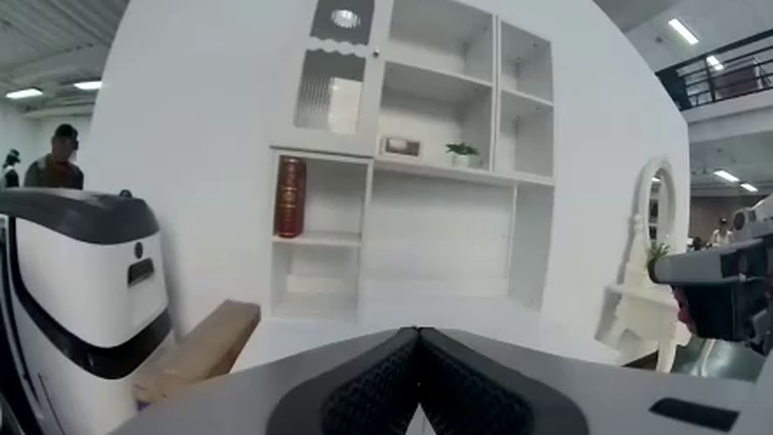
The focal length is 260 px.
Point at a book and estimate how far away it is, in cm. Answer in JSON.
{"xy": [289, 197], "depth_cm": 68.5}
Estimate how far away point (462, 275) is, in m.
1.109
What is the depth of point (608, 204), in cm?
133.9
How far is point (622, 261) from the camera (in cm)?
139.5
